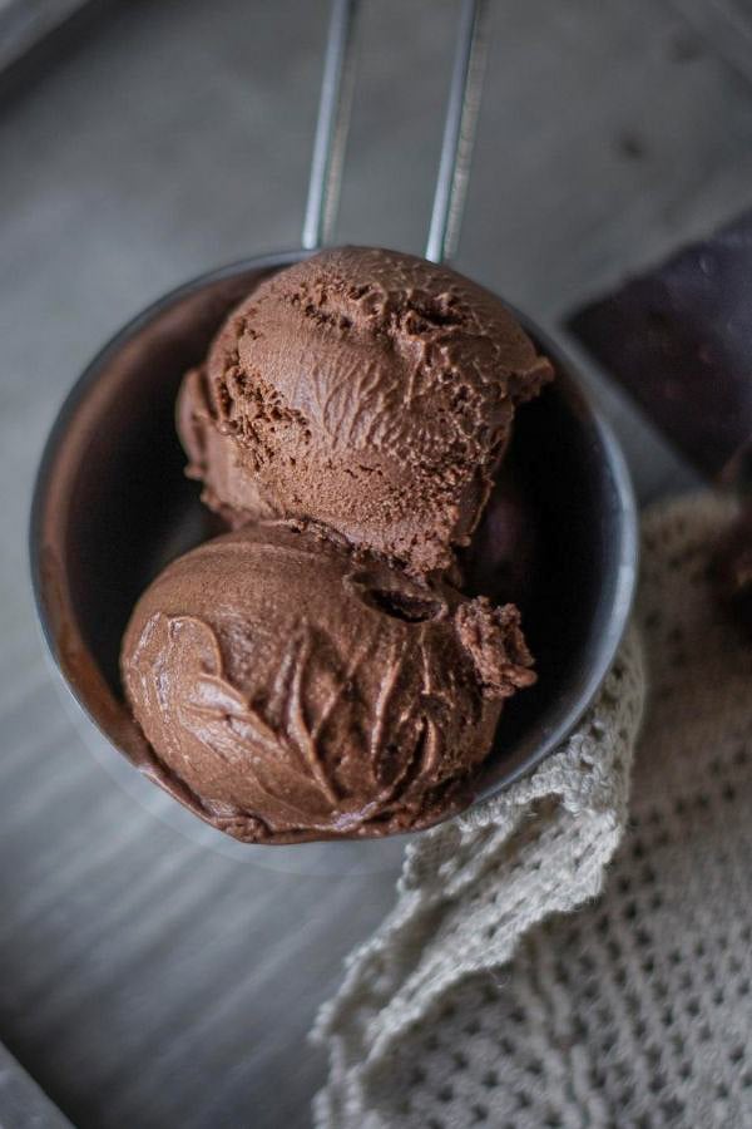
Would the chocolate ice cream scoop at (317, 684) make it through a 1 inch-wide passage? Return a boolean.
False
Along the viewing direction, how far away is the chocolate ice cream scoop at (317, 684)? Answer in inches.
8.2 inches.
